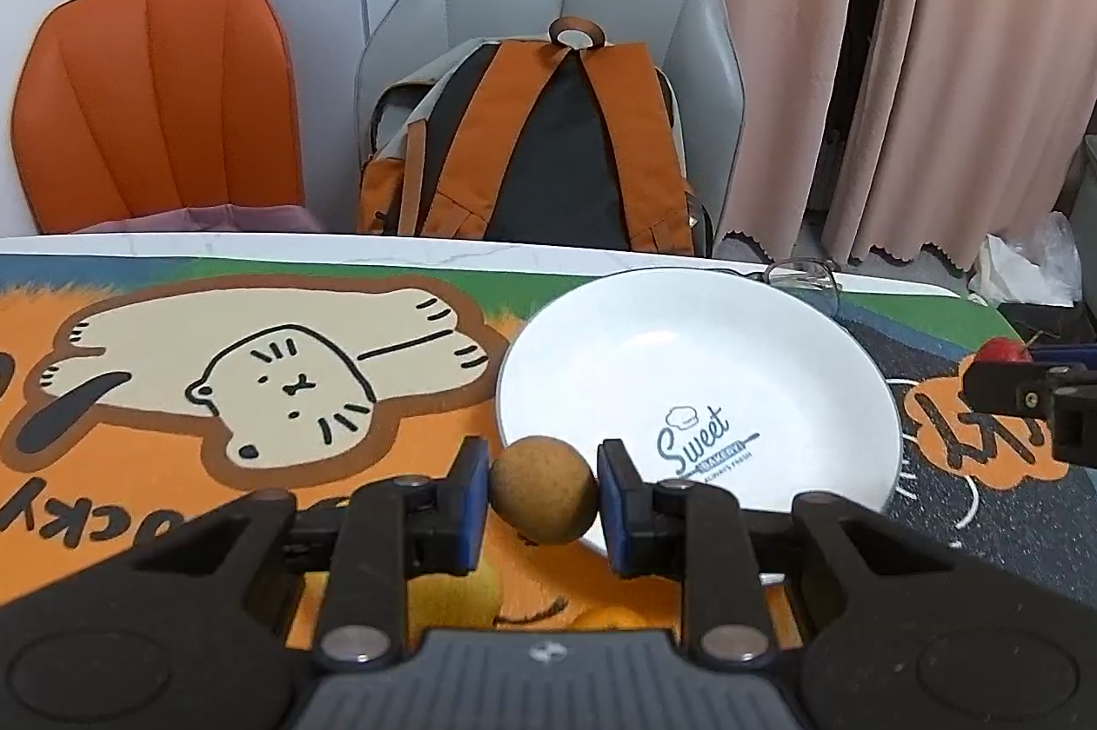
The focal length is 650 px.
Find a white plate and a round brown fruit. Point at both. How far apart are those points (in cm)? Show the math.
White plate: pixel (727, 355), depth: about 37.3 cm
Round brown fruit: pixel (545, 487), depth: about 14.0 cm
Offset across the image: about 10.8 cm
Depth offset = 37.3 - 14.0 = 23.3 cm
Total distance = sqrt(offset across the image^2 + depth offset^2) = sqrt(10.8^2 + 23.3^2) = 25.7 cm
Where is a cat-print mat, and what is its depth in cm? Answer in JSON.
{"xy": [118, 417], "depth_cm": 33.4}
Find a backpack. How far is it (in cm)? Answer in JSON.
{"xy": [553, 146], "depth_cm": 66.6}
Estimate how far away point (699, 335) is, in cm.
38.0
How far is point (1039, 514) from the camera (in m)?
0.29
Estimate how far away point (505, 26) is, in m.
0.76
